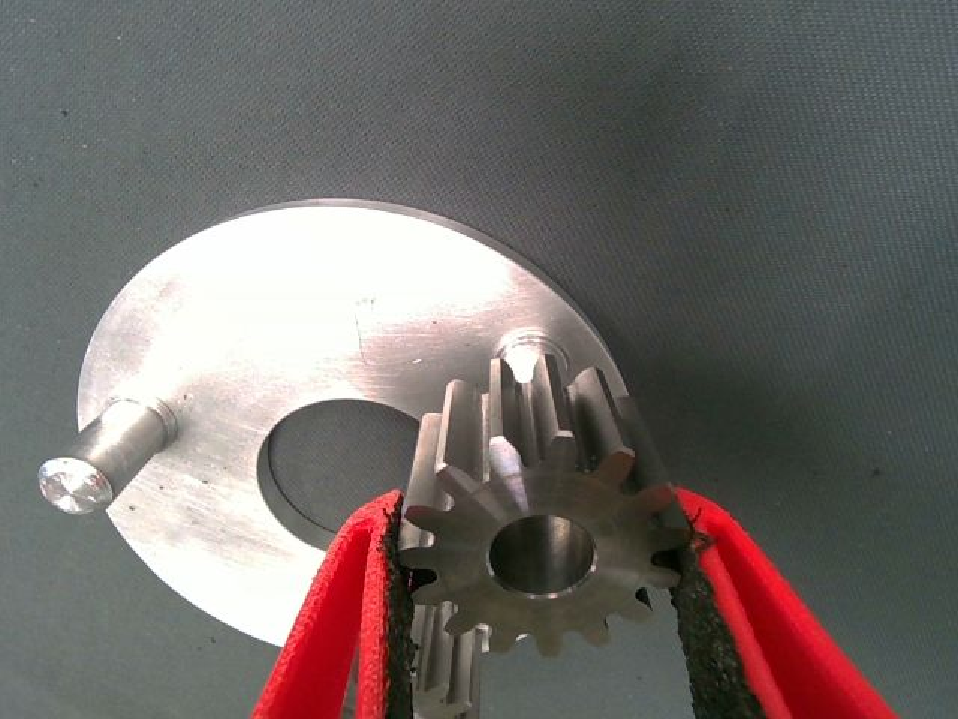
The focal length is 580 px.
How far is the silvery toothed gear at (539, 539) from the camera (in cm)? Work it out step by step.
Real span ≈ 4.4 cm
Edge pixels: (467, 384), (586, 639)
Apparent span = √((586 - 467)² + (639 - 384)²) = 281 px
Distance from the camera = focal length · real span / apparent span = 580 · 4.4 / 281 = 9.1 cm
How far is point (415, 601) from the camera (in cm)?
8.6
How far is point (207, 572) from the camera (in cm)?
15.5
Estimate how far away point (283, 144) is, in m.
0.111
